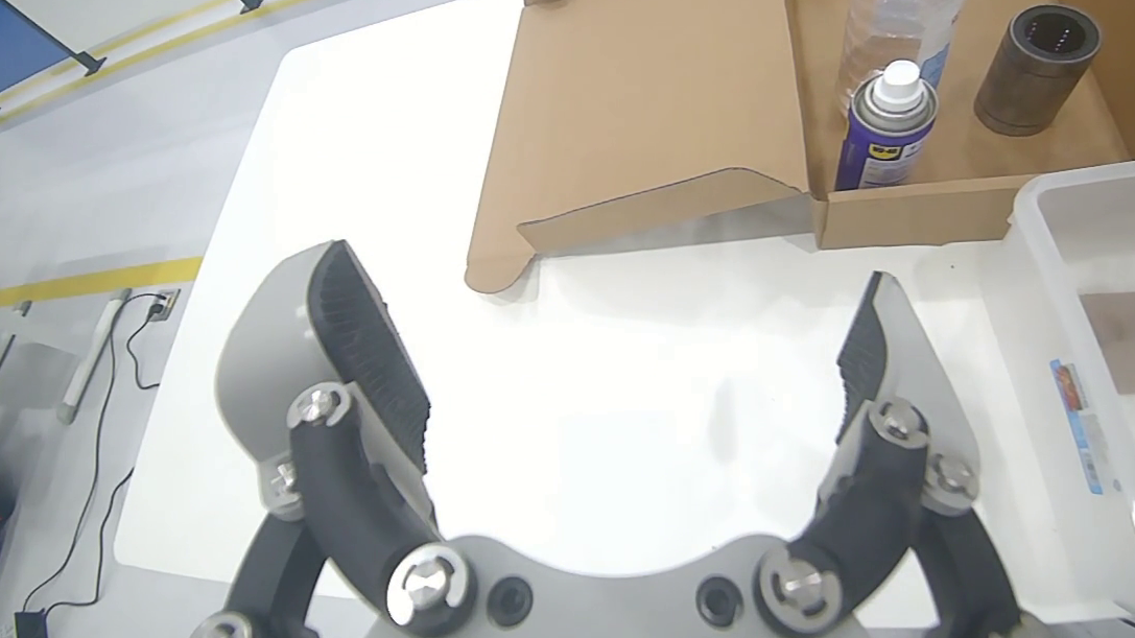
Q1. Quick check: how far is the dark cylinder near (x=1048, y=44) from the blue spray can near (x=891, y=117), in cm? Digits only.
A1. 14.6

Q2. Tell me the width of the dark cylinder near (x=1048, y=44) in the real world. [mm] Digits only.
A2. 52

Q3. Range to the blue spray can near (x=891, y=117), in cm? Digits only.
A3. 26.1

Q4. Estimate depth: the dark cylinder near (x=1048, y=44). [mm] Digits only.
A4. 298

